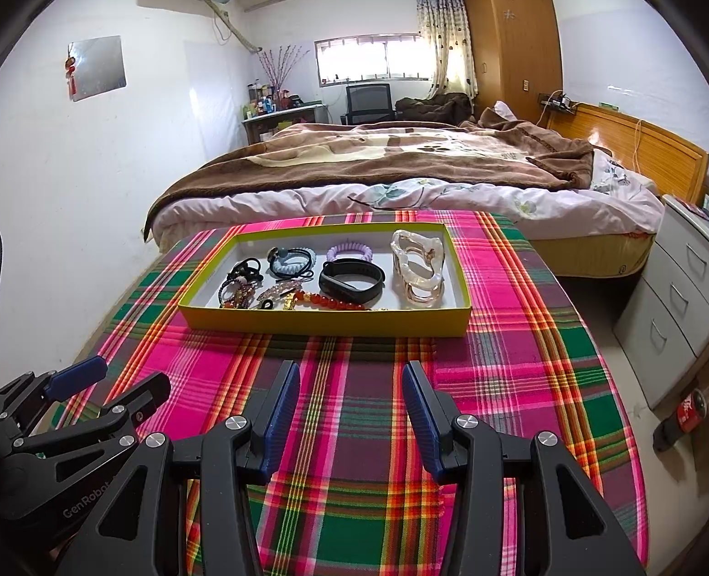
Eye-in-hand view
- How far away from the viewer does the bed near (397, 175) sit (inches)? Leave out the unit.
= 28.7
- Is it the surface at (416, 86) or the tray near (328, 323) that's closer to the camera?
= tray near (328, 323)
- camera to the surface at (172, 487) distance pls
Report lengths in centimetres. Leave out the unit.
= 5.0
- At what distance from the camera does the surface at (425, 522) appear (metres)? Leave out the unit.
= 0.116
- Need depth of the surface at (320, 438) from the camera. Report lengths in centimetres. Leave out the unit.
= 17.0
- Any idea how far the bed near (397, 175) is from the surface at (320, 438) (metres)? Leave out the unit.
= 0.712
